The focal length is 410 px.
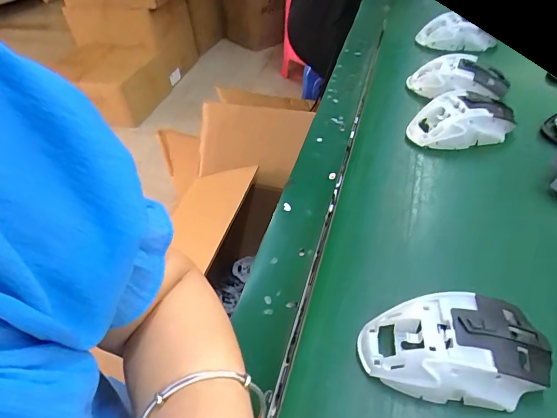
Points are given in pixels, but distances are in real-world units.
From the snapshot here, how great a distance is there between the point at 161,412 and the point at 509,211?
1.114 feet

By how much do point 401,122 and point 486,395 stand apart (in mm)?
309

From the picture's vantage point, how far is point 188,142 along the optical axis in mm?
1047

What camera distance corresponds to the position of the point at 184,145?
3.492 feet

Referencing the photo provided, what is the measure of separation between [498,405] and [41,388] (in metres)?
0.250

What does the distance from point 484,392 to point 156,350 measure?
0.198 meters

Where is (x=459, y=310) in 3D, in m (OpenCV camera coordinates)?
(0.117, 0.066, 0.264)

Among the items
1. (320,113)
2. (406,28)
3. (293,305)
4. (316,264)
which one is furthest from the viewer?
(406,28)

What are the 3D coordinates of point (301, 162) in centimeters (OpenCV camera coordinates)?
(2.4, -5.1, 43.9)

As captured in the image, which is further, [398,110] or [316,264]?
[398,110]

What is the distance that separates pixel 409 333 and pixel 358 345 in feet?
0.121

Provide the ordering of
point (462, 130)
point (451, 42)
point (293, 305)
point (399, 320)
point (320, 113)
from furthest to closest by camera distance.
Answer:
1. point (451, 42)
2. point (320, 113)
3. point (462, 130)
4. point (293, 305)
5. point (399, 320)

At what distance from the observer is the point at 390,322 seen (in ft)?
0.921

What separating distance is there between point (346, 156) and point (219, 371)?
0.943 ft

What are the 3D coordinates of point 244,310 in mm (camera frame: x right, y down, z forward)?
(-27, 80, 321)

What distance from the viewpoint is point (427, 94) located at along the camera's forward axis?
0.502 m

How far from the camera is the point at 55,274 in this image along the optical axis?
189 mm

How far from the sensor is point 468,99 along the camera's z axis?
437 millimetres

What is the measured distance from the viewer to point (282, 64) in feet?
5.518

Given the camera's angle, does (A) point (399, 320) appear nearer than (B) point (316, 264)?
Yes

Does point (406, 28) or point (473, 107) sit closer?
point (473, 107)

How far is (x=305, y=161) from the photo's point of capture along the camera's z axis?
0.436 m

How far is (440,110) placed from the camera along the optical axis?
0.438m
